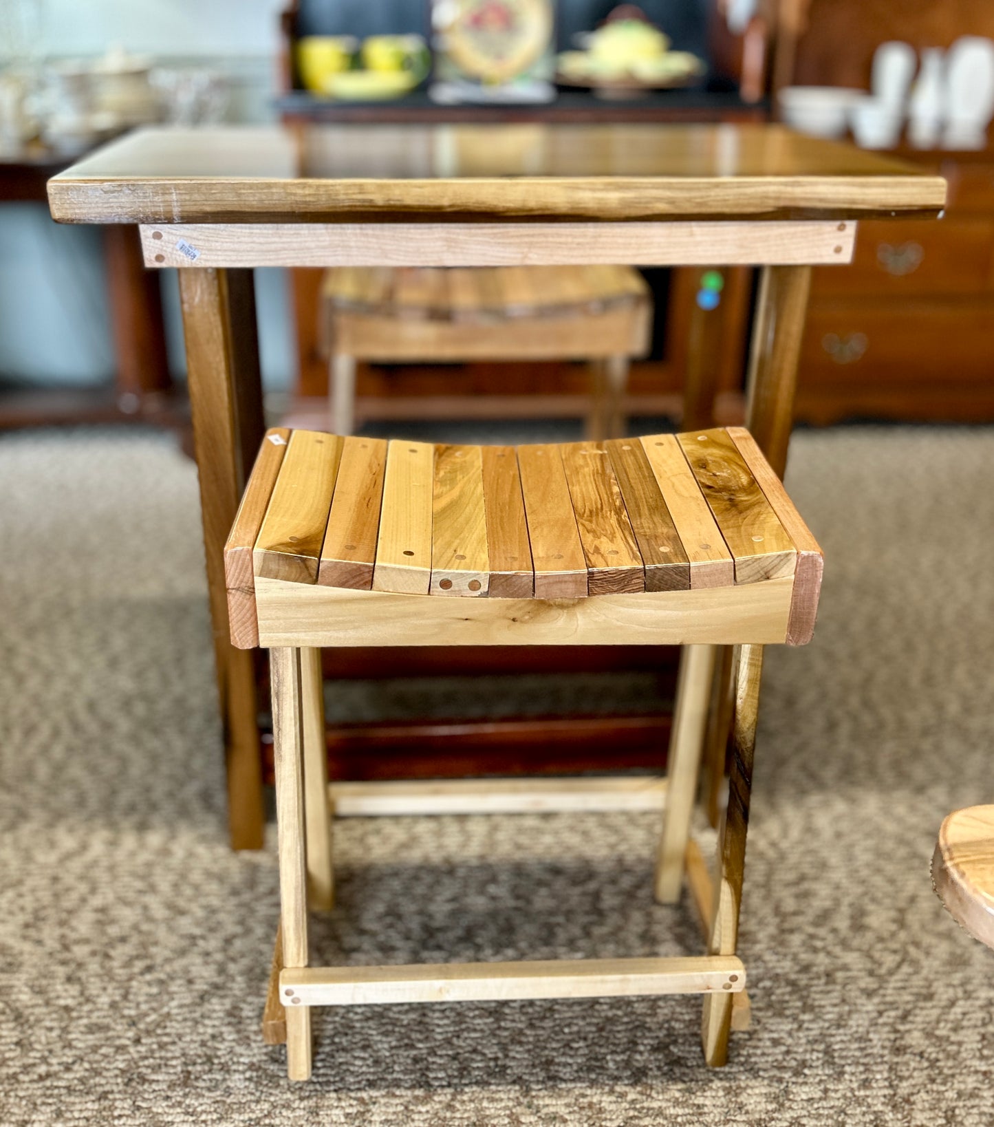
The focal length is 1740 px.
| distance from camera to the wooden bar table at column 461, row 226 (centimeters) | 184.7 |
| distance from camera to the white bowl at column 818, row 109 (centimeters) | 356.3 |
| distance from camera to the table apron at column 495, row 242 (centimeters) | 185.8 |
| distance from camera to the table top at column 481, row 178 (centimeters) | 184.1 |
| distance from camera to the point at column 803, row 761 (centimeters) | 242.2 |
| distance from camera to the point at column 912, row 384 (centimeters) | 376.3 |
